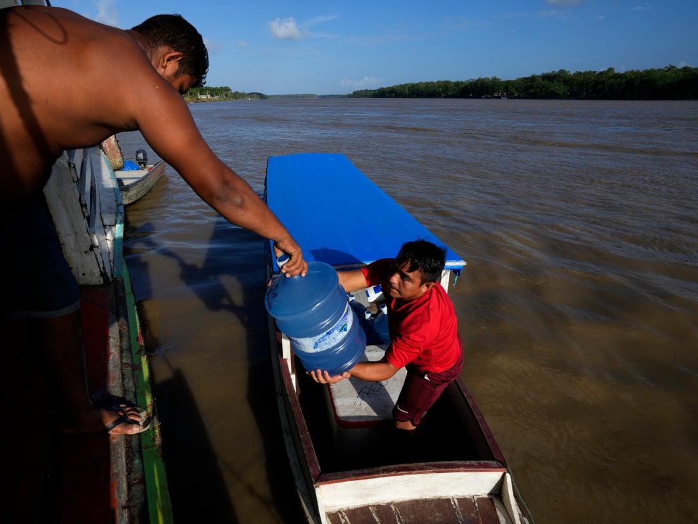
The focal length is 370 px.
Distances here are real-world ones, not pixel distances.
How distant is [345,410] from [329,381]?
1.00 metres

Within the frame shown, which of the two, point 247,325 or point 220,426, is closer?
point 220,426

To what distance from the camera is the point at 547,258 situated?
7.12 metres

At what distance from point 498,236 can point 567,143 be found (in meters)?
12.9

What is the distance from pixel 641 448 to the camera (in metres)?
3.70

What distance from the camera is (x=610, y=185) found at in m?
11.4

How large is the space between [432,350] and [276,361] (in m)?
1.82

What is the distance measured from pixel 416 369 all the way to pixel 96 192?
487cm

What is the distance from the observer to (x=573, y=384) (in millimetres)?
4420

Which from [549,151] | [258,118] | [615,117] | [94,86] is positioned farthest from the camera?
[258,118]

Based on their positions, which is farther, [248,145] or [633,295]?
[248,145]

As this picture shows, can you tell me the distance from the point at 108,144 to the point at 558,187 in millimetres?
13790

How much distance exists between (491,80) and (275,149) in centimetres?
6816

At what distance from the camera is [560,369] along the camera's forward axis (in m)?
4.63

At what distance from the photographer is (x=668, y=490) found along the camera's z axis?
3346 mm

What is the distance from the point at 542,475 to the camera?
3.45 metres

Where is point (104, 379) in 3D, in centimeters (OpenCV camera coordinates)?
(-177, 84, 259)

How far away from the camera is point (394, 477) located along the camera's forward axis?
2099 mm

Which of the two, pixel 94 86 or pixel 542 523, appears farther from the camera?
pixel 542 523

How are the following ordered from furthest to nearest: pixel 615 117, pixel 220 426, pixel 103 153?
pixel 615 117
pixel 103 153
pixel 220 426

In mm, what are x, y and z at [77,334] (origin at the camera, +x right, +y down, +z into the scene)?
(-1634, 434, 2158)

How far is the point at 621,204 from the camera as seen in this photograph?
9.77m

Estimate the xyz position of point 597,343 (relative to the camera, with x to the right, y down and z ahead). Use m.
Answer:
(3.28, 1.08, 5.03)
